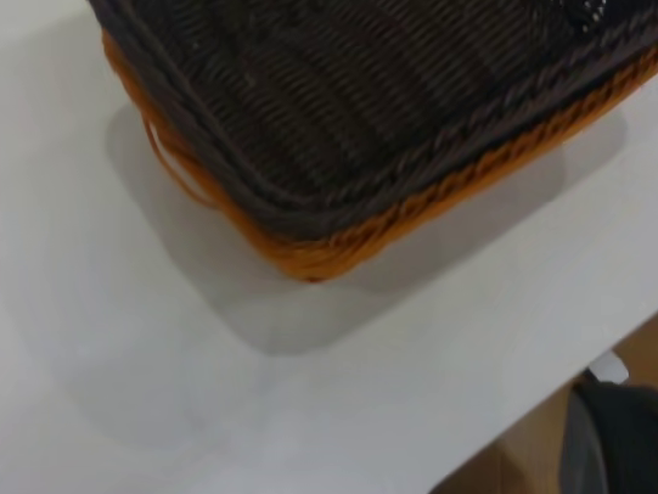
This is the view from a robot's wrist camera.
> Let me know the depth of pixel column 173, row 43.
17.4 in
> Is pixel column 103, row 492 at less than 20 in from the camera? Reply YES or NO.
YES
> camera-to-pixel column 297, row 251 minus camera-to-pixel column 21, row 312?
-3.3 in
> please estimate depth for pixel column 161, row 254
17.2 in
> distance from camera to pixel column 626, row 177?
19.5 in
